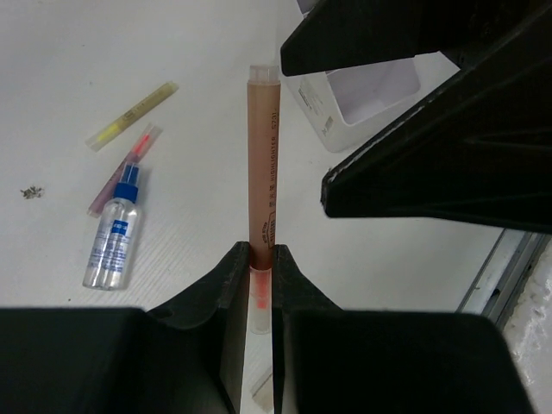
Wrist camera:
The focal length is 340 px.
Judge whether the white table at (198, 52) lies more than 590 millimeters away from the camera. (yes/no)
no
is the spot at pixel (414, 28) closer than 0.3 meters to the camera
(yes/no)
yes
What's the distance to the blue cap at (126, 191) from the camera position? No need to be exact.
about 34 centimeters
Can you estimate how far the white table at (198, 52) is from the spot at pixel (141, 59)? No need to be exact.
about 7 centimeters
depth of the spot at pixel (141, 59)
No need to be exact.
about 40 centimeters
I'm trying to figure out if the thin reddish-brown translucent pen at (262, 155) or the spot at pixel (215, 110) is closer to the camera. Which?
the thin reddish-brown translucent pen at (262, 155)
